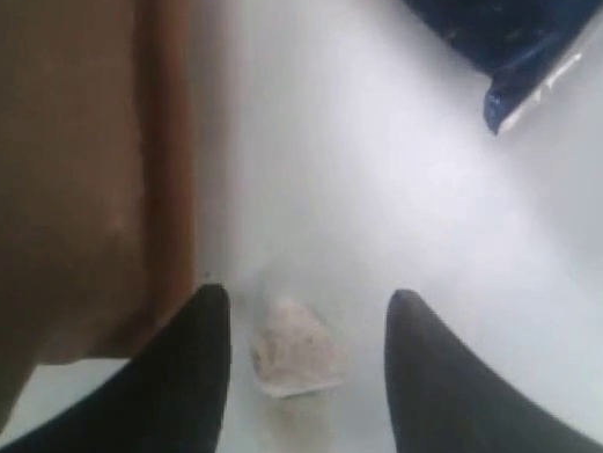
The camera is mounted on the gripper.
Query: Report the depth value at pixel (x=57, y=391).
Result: approx. 13.8 centimetres
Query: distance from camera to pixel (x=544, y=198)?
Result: approx. 13.2 centimetres
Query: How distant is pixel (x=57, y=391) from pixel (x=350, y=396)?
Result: approx. 6.9 centimetres
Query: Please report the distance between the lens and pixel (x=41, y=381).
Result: approx. 13.7 centimetres
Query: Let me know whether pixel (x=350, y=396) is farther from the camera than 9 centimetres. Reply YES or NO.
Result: YES
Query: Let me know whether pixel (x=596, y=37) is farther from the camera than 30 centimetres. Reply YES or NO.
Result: NO
